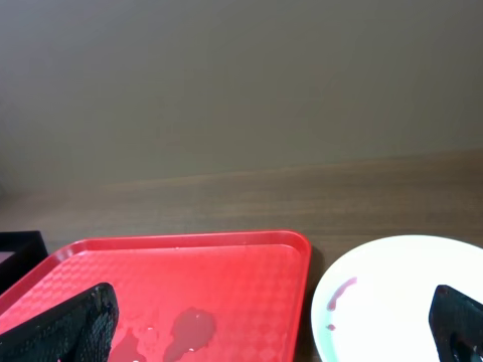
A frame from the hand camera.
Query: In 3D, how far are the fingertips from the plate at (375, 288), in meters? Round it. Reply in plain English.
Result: roughly 0.25 metres
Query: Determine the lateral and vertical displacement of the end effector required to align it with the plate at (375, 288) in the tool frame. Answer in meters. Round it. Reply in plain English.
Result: It's 0.10 metres right and 0.16 metres down in the gripper's frame.
